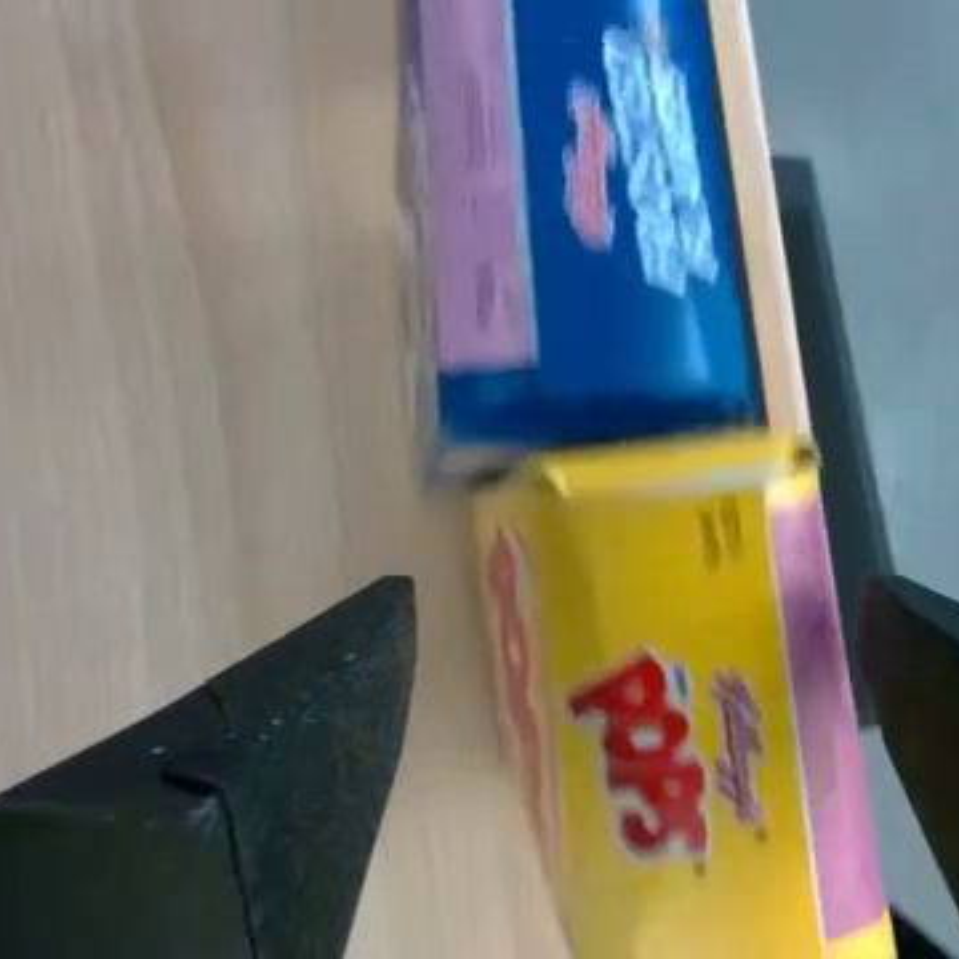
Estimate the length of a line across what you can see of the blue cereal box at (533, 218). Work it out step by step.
True size ~ 4.2 cm
Opposite edges: (417, 233), (731, 193)
Size in pixels = sqrt((731 - 417)**2 + (233 - 193)**2) = 317 px
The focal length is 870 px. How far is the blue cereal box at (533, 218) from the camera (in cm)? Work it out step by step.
Distance = focal length * true size / size in pixels = 870 * 4.2 / 317 = 11.5 cm
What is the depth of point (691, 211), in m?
0.113
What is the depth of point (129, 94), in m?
0.219
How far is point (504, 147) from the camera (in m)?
0.108
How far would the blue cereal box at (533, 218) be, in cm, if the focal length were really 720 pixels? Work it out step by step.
Distance = focal length * true size / size in pixels = 720 * 4.2 / 317 = 9.5 cm
